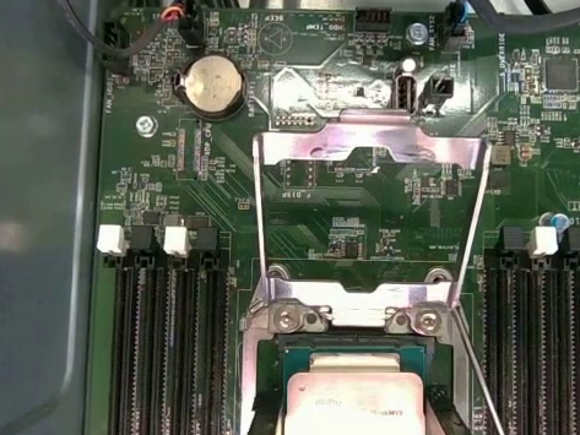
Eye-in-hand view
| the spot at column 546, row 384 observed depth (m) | 0.15 |
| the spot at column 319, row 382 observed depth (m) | 0.15 |
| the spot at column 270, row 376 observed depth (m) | 0.16 |
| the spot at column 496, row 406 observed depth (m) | 0.16 |
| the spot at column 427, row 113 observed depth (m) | 0.17 |
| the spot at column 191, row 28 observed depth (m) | 0.16 |
